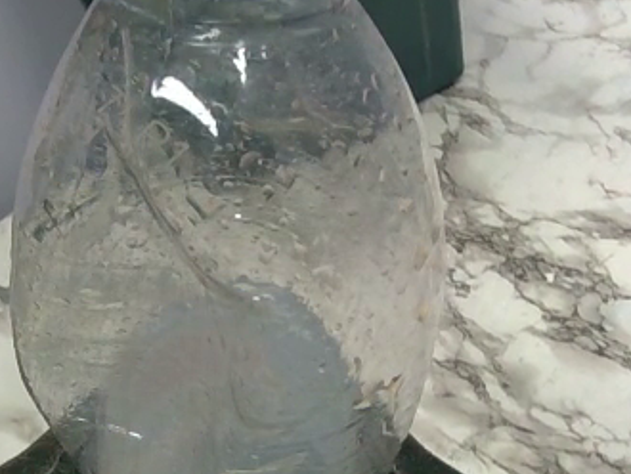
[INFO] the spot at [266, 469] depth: 8.5 cm.
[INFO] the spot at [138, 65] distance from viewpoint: 7.6 cm.
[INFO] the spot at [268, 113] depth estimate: 7.6 cm.
